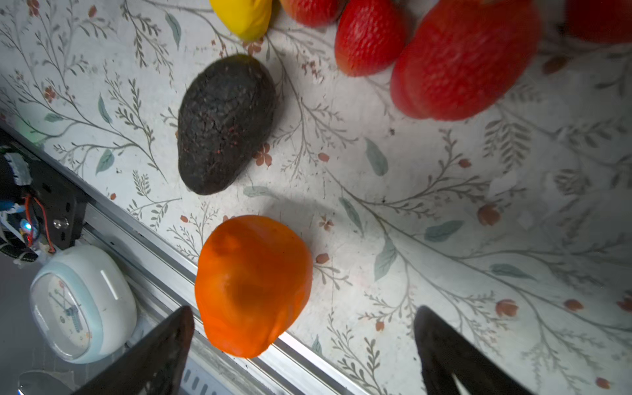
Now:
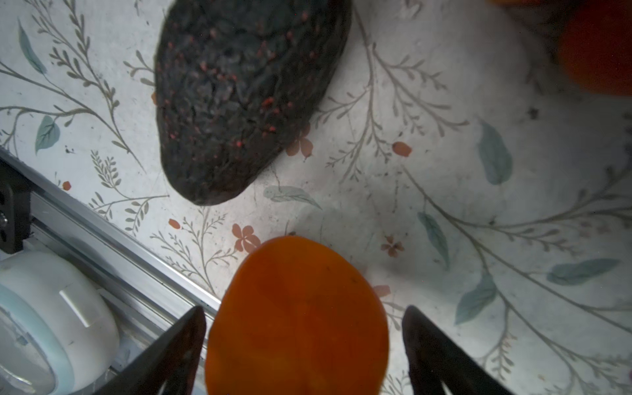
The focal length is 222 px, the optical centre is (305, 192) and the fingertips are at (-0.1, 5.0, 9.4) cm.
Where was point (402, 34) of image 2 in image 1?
[315, 92]
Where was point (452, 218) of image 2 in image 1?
[359, 199]
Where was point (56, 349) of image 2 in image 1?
[94, 315]
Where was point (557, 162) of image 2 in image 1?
[411, 159]
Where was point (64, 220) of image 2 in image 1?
[107, 223]
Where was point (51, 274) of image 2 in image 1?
[96, 259]
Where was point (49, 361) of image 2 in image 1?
[88, 325]
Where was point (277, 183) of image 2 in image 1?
[251, 184]
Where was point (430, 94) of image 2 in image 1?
[334, 124]
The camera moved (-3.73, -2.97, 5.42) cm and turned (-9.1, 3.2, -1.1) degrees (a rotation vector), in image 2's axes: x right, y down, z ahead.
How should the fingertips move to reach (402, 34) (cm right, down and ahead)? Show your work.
In image 1: (315, 92)
Lens distortion: small
Corrected for the turn = (315, 92) rotated by (9.1, -3.2, 1.1) degrees = (305, 46)
Shift in x = 305 - 402 = -97 px
Pixels from centre = 305 - 305 = 0 px
Depth = (focal length × move right - pixels from centre × move ahead) / shift = (222 × (-3.73) - 0 × 5.42) / (-97) = (-828.06 - 0) / (-97) = -828.06 / (-97) = 8.5 cm
Right of the camera ≈ 3.8 cm
Down from the camera ≈ -5.7 cm
Offset = (right, down, depth) - fingertips = (3.8, -5.7, 8.5) - (-0.1, 5.0, 9.4) = (3.9, -10.7, -0.9) cm
Is that point where the fingertips would close? no
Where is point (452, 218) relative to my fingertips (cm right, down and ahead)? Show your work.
In image 1: (359, 199)
Lens distortion: small
Corrected for the turn = (359, 199) rotated by (9.1, -3.2, 1.1) degrees = (347, 165)
Shift in x = 347 - 452 = -105 px
Pixels from centre = 347 - 305 = 42 px
Depth = (focal length × move right - pixels from centre × move ahead) / shift = (222 × (-3.73) - 42 × 5.42) / (-105) = (-828.06 - 227.64) / (-105) = -1055.7 / (-105) = 10.1 cm
Right of the camera = (x - centre x) × depth / focal length = (452 - 305) × 10.1 / 222 = 6.7 cm
Down from the camera = (y - centre y) × depth / focal length = (218 - 192) × 10.1 / 222 = 1.2 cm
Offset = (right, down, depth) - fingertips = (6.7, 1.2, 10.1) - (-0.1, 5.0, 9.4) = (6.8, -3.8, 0.7) cm
Is that point where the fingertips would close? no
